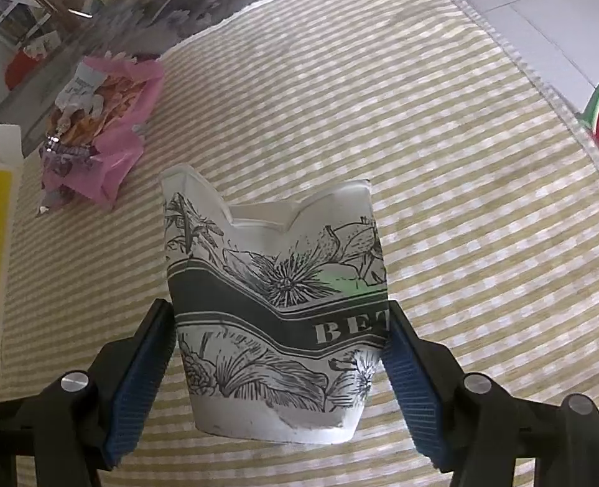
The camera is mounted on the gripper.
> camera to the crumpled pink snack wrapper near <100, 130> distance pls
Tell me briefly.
About 246 millimeters.
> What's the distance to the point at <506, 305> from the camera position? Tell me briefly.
Roughly 160 millimeters.
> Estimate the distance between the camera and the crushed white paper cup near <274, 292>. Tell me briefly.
106 millimeters.
